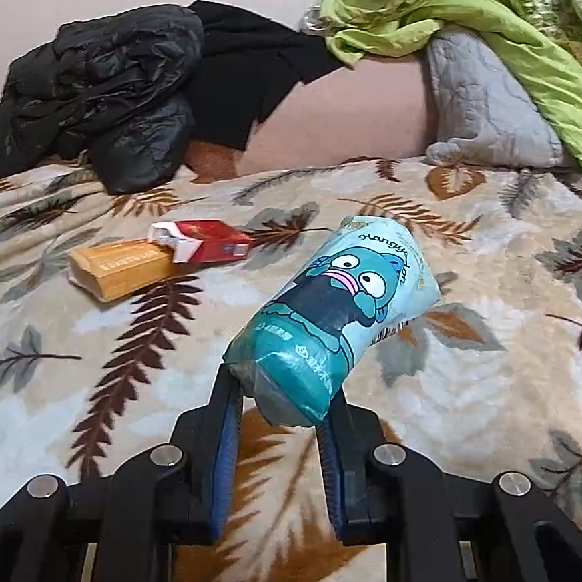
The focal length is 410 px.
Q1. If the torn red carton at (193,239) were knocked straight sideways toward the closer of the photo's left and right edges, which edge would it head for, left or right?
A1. Left.

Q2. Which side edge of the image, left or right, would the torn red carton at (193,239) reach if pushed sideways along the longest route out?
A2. Right.

